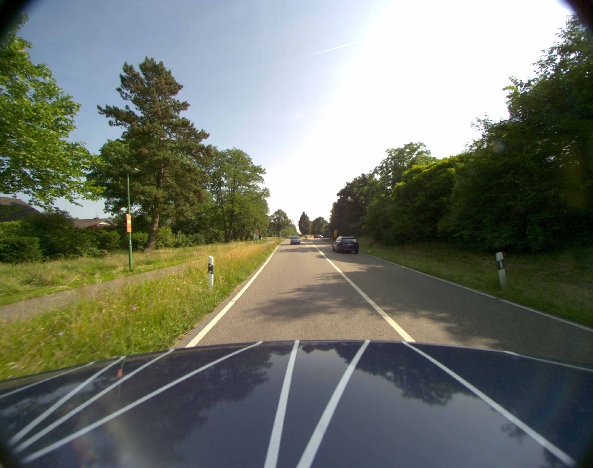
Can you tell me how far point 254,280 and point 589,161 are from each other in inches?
495

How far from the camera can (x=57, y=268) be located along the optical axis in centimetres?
991

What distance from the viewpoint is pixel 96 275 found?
10.1m

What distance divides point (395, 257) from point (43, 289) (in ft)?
58.7

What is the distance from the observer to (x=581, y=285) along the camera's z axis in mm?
6252

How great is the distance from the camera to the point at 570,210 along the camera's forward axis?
7.80 metres

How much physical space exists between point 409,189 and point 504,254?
7859 millimetres

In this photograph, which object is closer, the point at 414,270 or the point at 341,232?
the point at 414,270

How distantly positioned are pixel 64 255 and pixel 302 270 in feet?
64.9

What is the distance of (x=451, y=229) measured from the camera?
40.4ft

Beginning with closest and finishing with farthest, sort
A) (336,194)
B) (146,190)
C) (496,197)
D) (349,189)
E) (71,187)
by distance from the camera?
(496,197), (71,187), (146,190), (349,189), (336,194)

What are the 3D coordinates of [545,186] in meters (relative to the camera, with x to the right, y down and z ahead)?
(9.73, -1.94, 8.18)

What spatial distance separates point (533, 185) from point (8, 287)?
65.0 ft

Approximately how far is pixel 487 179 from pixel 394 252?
948 centimetres

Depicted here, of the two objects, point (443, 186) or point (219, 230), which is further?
point (219, 230)

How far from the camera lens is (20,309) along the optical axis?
5.46 metres

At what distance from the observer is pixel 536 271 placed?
7706 mm

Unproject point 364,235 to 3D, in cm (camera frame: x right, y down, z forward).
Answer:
(1264, -16, 3954)

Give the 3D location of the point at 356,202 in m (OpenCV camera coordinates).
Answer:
(11.25, -6.47, 39.84)

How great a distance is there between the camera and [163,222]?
90.7 ft

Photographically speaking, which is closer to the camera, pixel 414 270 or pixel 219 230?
pixel 414 270

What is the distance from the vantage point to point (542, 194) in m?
9.55

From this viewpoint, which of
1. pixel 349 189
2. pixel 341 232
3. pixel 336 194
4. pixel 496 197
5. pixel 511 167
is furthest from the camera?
pixel 341 232
